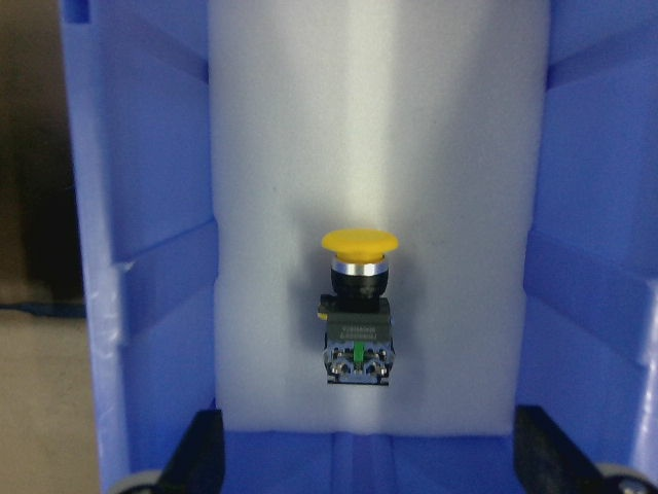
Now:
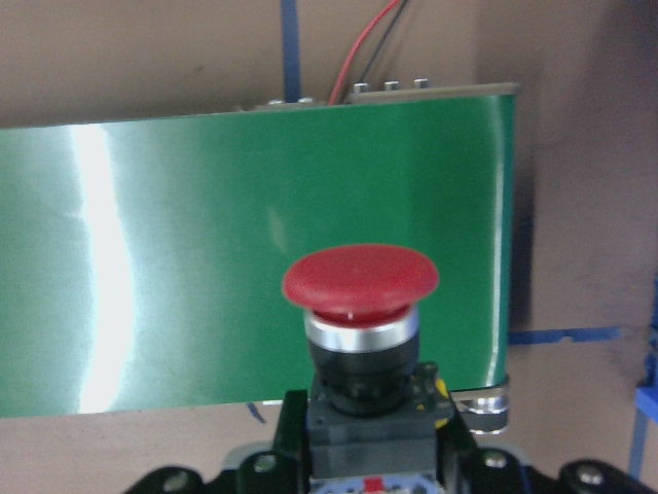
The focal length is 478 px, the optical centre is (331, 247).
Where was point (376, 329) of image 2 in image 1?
moved
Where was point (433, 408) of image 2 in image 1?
on the gripper
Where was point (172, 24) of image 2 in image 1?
out of view
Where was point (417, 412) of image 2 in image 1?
moved
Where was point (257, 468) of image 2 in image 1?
on the gripper
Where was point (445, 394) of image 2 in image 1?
on the gripper
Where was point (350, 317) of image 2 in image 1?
moved
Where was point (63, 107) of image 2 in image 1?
out of view
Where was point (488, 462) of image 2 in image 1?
on the gripper
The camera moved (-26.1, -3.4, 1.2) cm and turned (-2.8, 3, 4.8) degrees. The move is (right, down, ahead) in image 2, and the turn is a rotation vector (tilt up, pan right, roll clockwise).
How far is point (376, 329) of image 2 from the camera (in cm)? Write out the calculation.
In image 1: it moved, so can't triangulate
Depth: about 13.5 cm
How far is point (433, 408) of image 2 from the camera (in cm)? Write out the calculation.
In image 1: it moves with the camera, so can't triangulate
Depth: about 13.9 cm
